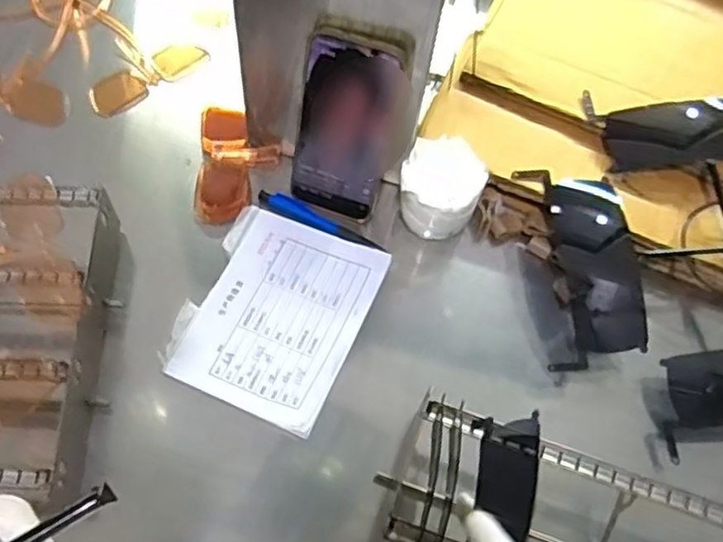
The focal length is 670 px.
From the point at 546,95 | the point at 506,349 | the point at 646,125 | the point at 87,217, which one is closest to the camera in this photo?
the point at 87,217

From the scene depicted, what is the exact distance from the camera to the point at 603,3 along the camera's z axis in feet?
2.30

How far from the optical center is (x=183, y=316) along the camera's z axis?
0.54 metres

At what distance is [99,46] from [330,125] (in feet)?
1.34

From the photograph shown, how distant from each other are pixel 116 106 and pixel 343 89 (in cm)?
27.6

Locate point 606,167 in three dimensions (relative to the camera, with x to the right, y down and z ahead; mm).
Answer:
(211, -87, 619)

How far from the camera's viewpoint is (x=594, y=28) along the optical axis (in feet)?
2.25

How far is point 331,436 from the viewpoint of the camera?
3.479ft

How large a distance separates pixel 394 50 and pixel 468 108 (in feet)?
0.50

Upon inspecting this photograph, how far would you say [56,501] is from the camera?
419mm

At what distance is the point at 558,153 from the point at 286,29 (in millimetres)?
256

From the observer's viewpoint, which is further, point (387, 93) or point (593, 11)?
point (593, 11)

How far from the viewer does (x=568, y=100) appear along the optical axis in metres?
0.65

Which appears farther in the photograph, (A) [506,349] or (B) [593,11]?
(B) [593,11]

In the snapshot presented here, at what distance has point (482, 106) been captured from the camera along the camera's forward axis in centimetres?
63.8

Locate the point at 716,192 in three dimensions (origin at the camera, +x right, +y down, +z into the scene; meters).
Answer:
(0.293, -0.061, 0.599)

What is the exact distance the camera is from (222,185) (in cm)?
68.2

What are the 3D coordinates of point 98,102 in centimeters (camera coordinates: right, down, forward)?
(-26.2, -16.4, 66.4)

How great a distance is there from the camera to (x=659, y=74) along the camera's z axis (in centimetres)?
65.5

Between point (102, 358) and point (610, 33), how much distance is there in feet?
1.81

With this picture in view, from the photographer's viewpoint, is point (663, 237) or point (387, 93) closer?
point (387, 93)

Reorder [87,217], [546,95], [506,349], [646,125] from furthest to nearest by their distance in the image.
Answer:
[646,125]
[546,95]
[506,349]
[87,217]

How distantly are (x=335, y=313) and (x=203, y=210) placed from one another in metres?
0.16
